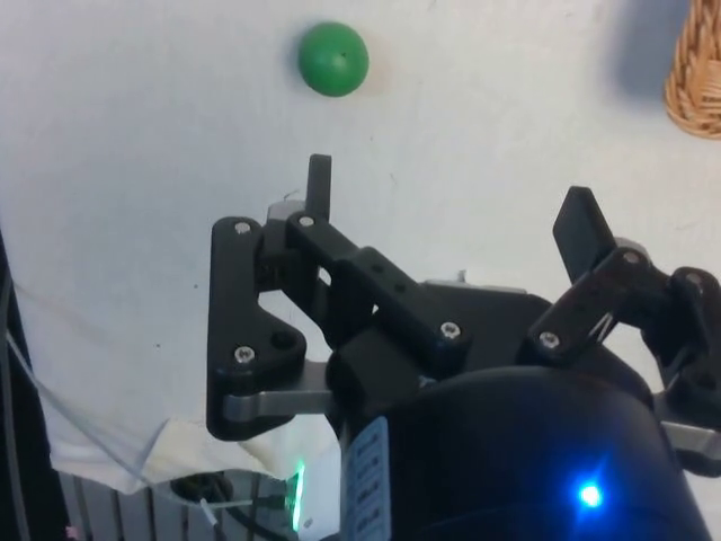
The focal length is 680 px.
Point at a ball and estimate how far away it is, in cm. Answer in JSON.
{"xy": [332, 60], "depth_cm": 40.9}
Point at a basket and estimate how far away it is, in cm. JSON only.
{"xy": [696, 69], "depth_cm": 38.2}
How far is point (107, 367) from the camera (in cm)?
65.5
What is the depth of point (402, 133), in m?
0.480
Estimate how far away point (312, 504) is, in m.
0.685
